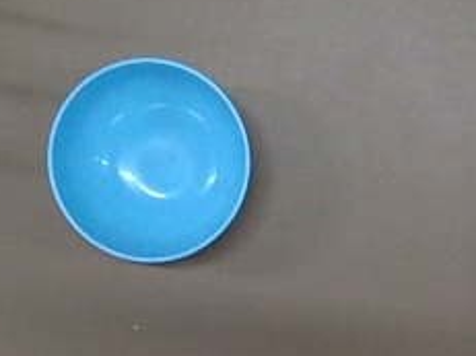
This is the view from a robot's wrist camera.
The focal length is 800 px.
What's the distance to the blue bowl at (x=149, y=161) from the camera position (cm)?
56.4
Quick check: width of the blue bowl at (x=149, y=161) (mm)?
137
